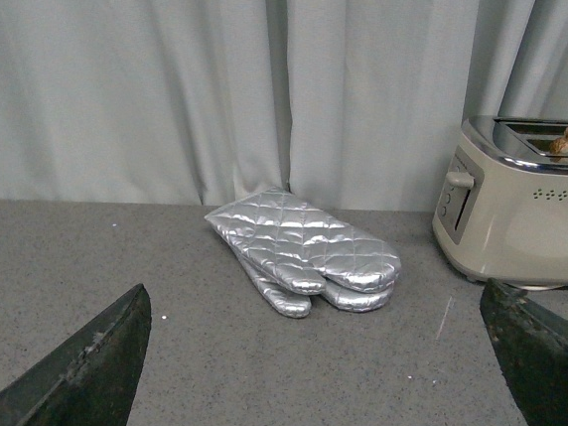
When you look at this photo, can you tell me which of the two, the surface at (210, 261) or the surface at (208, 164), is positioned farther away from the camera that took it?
The surface at (208, 164).
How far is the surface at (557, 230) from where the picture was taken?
0.475 metres.
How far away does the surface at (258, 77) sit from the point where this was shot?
0.562 metres.
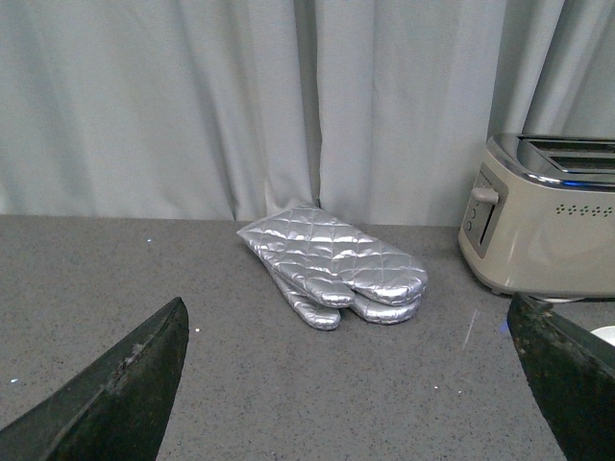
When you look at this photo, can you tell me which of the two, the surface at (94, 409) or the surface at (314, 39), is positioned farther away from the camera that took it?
The surface at (314, 39).
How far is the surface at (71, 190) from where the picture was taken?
0.655 metres.
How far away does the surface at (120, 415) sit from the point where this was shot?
0.069 metres.
